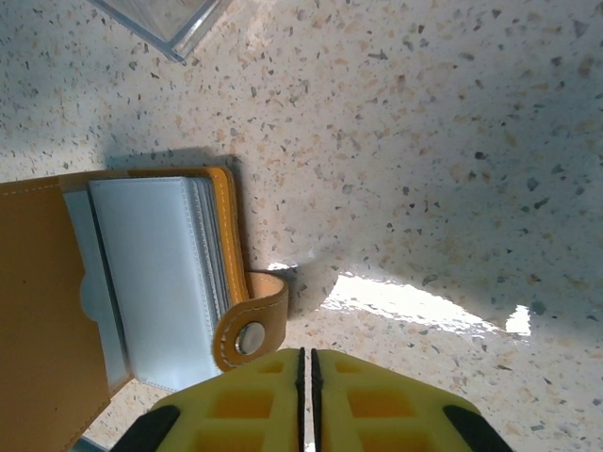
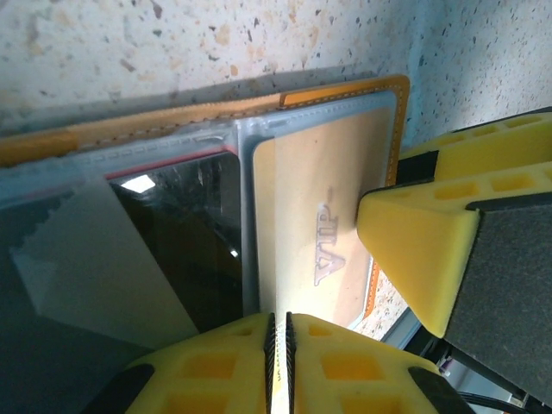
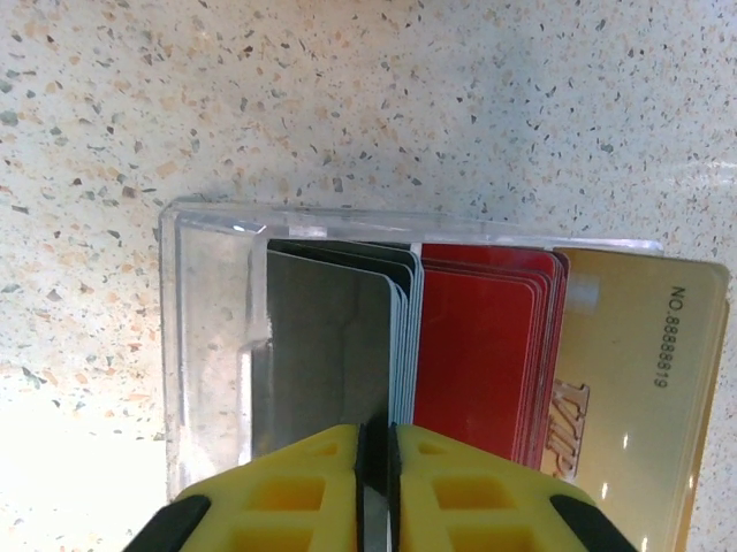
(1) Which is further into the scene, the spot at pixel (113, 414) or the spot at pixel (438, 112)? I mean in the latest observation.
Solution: It would be the spot at pixel (438, 112).
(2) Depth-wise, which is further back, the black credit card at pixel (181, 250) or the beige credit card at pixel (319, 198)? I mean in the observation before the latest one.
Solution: I think the beige credit card.
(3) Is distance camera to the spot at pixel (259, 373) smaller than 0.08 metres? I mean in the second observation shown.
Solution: yes
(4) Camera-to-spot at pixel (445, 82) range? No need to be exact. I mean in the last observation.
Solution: Estimated at 0.15 metres.
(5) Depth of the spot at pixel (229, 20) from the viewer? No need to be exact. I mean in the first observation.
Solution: The camera is 0.12 metres from the spot at pixel (229, 20).
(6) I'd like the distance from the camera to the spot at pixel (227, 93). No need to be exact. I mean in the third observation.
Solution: I'd say 0.12 metres.
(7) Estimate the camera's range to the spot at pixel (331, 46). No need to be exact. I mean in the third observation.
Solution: About 0.13 metres.
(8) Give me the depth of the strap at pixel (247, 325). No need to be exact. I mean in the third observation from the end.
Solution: It's roughly 0.11 metres from the lens.
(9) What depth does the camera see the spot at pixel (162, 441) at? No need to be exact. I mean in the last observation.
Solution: Its depth is about 0.13 metres.
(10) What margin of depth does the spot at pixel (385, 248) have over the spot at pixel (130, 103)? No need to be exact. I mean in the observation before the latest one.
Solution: Roughly 0.04 metres farther from the camera.
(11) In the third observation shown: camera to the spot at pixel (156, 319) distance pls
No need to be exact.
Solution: About 0.13 metres.
